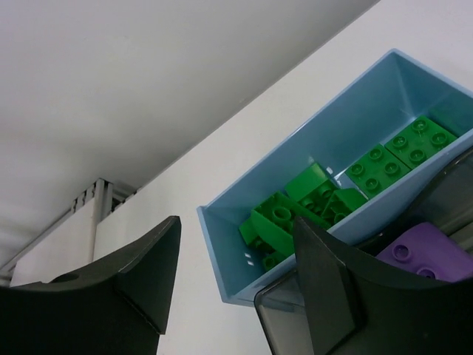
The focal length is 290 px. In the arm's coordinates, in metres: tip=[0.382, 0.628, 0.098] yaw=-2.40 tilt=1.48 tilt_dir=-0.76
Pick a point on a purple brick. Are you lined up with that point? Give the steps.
Purple brick: pixel (424, 251)
Spot straight below the gripper: (316, 273)
Offset right in the image ≈ 0.075 m
Offset up in the image ≈ -0.013 m (as if seen from straight overhead; perspective puts the point's pixel above the landing spot)
Image right, in the arm's axes = (cos(yaw), sin(yaw)) = (cos(-2.40), sin(-2.40)) = (-0.737, -0.675)
Image up, in the arm's axes = (-sin(yaw), cos(yaw)) = (0.675, -0.737)
Move = offset right × image right + offset up × image up = 0.075 × (-0.737, -0.675) + (-0.013) × (0.675, -0.737) = (-0.064, -0.041) m
New position = tip + move = (0.382, 0.628) + (-0.064, -0.041) = (0.318, 0.587) m
Length of the move = √((-0.064)² + (-0.041)²) = 0.076 m
Lined up (within 0.02 m)? 0.076 ≥ 0.02, so no
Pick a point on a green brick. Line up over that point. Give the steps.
Green brick: pixel (423, 138)
Spot straight below the gripper: (316, 273)
Offset right in the image ≈ 0.098 m
Offset up in the image ≈ 0.062 m
Image right, in the arm's axes = (cos(yaw), sin(yaw)) = (cos(-2.40), sin(-2.40)) = (-0.737, -0.675)
Image up, in the arm's axes = (-sin(yaw), cos(yaw)) = (0.675, -0.737)
Move = offset right × image right + offset up × image up = 0.098 × (-0.737, -0.675) + 0.062 × (0.675, -0.737) = (-0.030, -0.112) m
New position = tip + move = (0.382, 0.628) + (-0.030, -0.112) = (0.352, 0.516) m
Length of the move = √((-0.030)² + (-0.112)²) = 0.116 m
Lined up to begin with (within 0.02 m)? 0.116 ≥ 0.02, so no
